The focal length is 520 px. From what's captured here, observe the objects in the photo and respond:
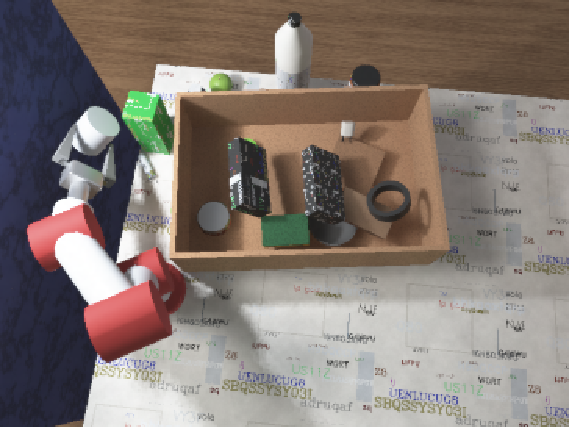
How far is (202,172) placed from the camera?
135.4 cm

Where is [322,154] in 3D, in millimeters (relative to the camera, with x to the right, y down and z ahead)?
(91, -142, 1244)

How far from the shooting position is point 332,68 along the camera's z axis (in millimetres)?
2141

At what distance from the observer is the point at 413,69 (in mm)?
2139

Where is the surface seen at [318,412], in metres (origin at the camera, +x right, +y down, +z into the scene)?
(0.075, 0.446, 1.196)

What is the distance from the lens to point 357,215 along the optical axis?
1.247 meters

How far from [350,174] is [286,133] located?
207 millimetres

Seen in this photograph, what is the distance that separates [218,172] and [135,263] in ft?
1.230

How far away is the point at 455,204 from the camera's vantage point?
1334mm

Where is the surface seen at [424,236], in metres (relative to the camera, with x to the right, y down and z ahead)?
(0.340, 0.056, 1.280)

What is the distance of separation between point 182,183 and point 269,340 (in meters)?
0.421

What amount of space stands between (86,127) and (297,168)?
20.59 inches

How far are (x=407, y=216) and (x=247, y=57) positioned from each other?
115.9 cm

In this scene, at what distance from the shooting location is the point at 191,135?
1.379m

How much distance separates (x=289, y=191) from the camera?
1.340 metres

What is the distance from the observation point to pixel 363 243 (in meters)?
1.302

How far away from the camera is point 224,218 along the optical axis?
50.52 inches
